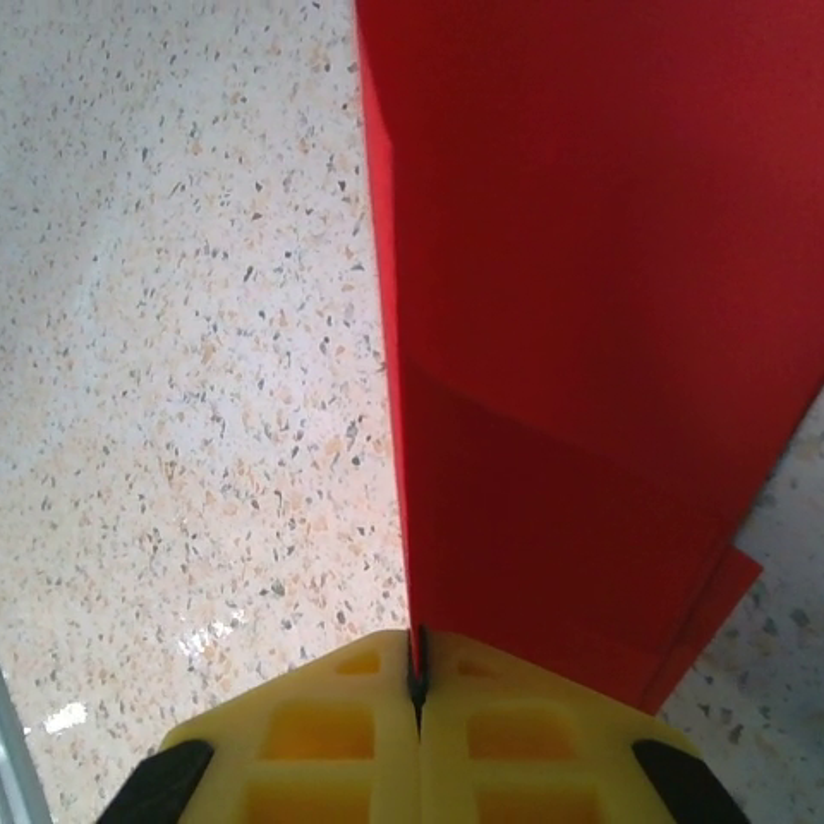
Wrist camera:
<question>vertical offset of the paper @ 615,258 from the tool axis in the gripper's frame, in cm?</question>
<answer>4.9 up</answer>
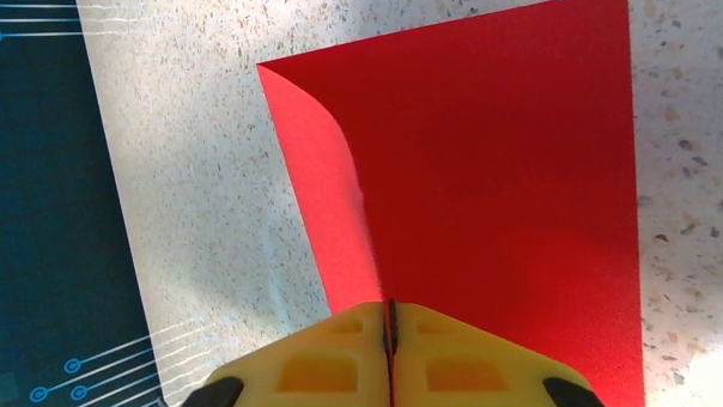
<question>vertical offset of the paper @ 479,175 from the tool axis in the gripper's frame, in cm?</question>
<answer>1.9 up</answer>
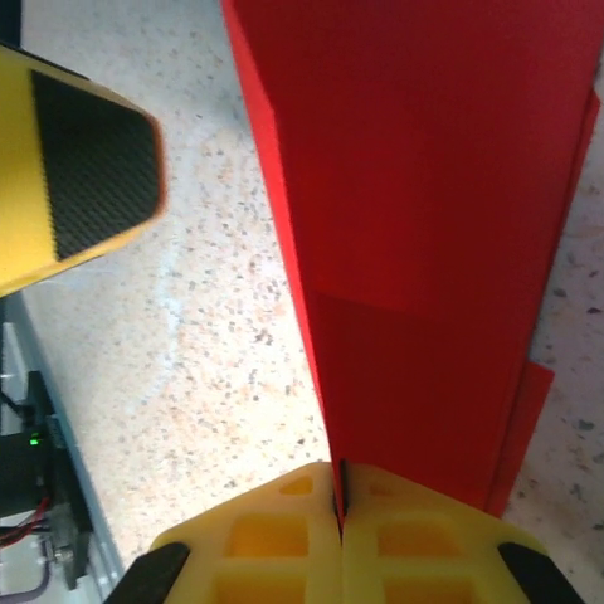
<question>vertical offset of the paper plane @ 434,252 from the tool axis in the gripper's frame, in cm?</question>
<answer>4.0 up</answer>
